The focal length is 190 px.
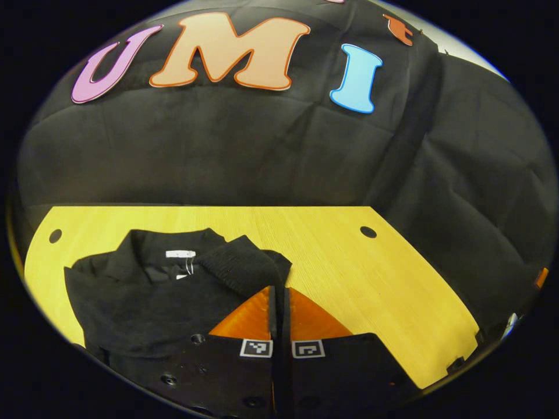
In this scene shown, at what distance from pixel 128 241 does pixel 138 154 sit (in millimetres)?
262

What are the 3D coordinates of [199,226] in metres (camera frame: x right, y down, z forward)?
(-0.169, 0.039, 0.362)

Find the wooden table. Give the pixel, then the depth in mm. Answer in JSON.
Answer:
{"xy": [353, 273], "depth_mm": 320}

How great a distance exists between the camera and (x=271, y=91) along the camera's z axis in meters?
0.365

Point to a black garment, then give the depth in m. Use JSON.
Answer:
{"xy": [144, 303], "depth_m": 0.170}

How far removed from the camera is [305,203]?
58.8 cm

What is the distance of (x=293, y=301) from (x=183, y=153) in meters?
0.439

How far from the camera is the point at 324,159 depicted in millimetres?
516

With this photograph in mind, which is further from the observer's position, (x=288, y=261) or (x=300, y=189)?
(x=300, y=189)

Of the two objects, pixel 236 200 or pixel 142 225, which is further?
pixel 236 200

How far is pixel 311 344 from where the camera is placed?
59 mm

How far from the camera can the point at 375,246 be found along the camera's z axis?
1.358ft

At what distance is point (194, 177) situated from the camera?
43.6 centimetres

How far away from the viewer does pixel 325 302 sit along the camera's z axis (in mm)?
247

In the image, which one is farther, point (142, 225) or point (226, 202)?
point (226, 202)

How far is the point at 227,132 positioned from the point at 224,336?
448 mm

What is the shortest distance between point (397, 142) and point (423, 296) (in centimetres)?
59.8

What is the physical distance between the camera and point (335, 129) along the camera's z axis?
46.8 centimetres

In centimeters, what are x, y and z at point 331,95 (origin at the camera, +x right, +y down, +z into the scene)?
(13.8, -35.5, 40.3)
